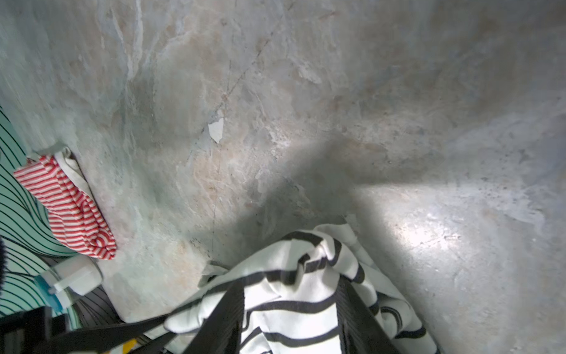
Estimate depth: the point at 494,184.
Approx. 3.6 inches.
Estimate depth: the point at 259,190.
Approx. 6.5 inches.
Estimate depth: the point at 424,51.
Approx. 3.4 inches.
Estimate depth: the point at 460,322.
Approx. 4.8 inches.
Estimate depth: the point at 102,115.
Approx. 9.6 inches.
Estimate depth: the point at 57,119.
Approx. 12.2 inches.
